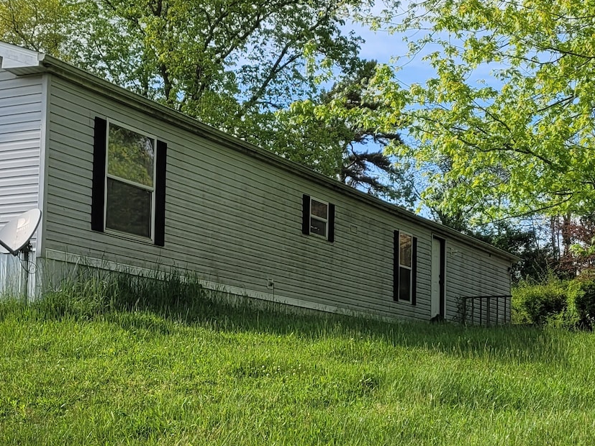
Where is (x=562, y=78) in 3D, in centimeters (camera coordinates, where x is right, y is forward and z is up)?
(356, 1075, 194)

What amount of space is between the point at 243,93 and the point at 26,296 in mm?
16520

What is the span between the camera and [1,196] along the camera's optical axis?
10.9 metres

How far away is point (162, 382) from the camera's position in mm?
7307

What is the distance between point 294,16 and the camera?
83.3 feet

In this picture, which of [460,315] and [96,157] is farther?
[460,315]

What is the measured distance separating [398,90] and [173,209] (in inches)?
157

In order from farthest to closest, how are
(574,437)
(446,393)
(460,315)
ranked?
(460,315) > (446,393) > (574,437)

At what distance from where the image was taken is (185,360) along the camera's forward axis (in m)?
8.12

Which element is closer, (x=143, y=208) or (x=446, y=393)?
(x=446, y=393)

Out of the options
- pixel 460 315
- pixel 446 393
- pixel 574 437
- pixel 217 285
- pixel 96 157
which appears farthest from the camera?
pixel 460 315

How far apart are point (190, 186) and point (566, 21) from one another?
6.25m

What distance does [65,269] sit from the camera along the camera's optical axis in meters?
10.7

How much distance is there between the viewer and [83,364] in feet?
25.0

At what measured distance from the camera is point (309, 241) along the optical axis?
16488mm

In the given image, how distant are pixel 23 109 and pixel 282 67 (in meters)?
16.1

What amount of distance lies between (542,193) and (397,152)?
2400 mm

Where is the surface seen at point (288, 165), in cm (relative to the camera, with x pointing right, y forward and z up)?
(-18, 1558, 113)

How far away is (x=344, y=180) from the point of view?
38033 millimetres

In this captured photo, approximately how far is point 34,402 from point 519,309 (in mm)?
19023

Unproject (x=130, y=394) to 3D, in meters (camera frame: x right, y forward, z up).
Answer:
(-1.43, 6.88, -1.47)

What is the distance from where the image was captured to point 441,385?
7.76 meters

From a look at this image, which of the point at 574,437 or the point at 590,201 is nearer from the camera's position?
the point at 574,437
